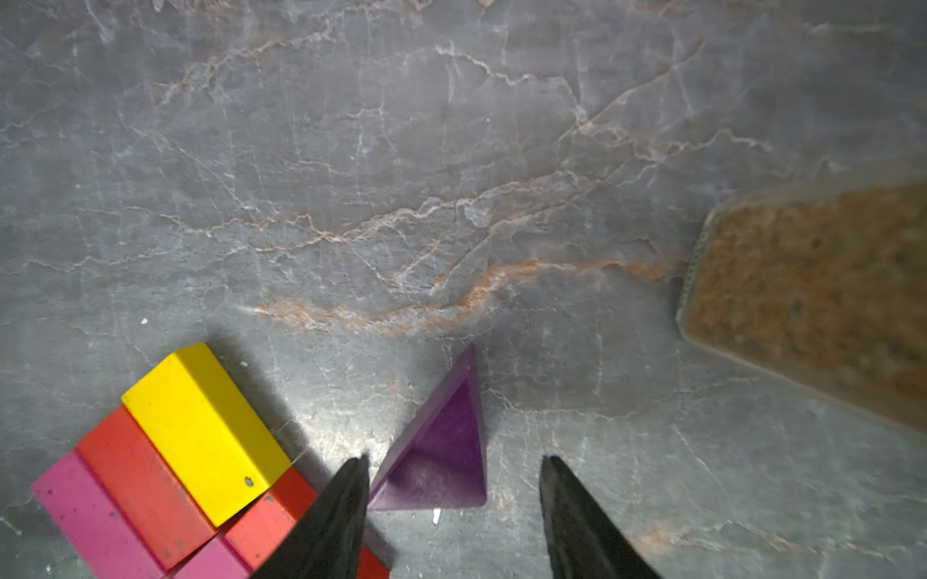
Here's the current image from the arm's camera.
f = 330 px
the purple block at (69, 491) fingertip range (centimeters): 16.3
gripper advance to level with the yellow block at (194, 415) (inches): 1.1
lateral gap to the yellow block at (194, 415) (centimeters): 9.9 to the left
